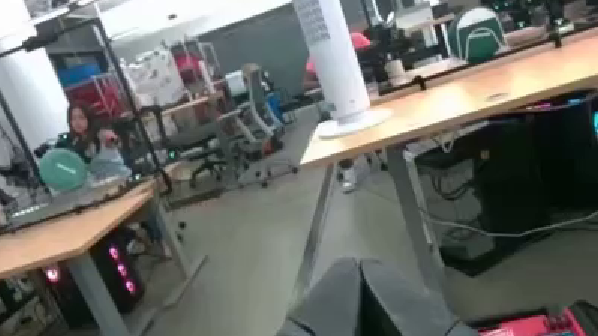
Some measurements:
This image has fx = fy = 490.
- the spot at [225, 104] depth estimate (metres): 4.92
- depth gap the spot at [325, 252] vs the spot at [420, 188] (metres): 0.73
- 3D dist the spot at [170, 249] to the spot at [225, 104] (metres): 2.22
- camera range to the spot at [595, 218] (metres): 2.10
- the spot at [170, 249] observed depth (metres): 3.02
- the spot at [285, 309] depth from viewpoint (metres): 2.29
